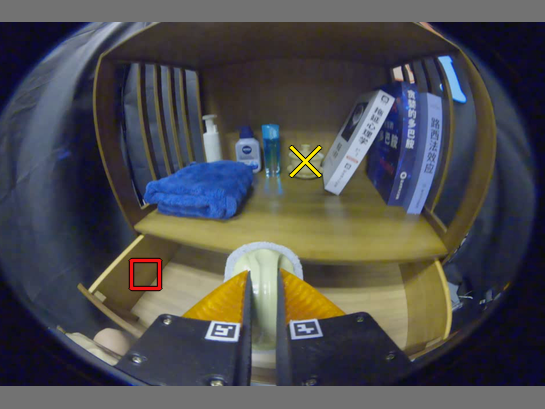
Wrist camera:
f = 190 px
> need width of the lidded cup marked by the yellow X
7 cm
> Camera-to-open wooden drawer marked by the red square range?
28 cm
